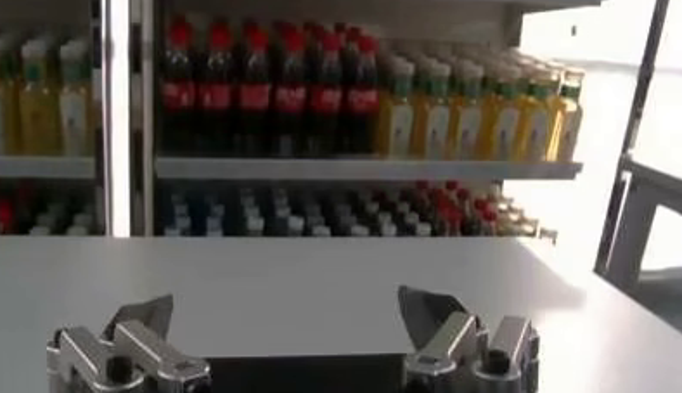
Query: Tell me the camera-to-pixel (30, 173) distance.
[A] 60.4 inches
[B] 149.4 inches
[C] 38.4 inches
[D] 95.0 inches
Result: C
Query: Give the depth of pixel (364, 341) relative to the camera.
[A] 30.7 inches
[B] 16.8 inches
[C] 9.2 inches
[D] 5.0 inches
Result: B
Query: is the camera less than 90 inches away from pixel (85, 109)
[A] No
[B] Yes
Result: B
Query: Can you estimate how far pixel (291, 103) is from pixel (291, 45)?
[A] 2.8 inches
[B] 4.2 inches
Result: B
